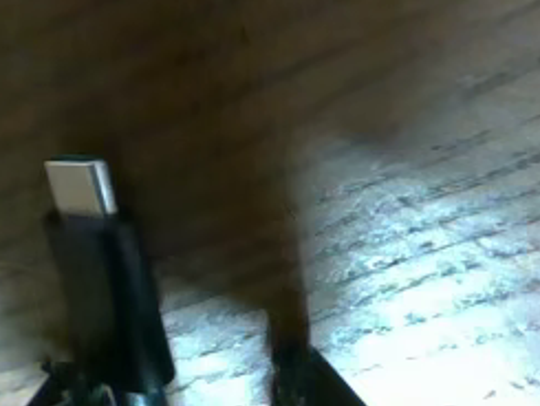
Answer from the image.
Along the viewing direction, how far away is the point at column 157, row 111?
~8.3 cm
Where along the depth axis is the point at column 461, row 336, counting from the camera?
~10.2 cm
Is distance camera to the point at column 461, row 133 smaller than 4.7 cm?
no
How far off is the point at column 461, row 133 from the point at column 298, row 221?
~2.2 cm
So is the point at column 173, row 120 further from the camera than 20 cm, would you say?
no
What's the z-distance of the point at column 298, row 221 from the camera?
~9.2 cm
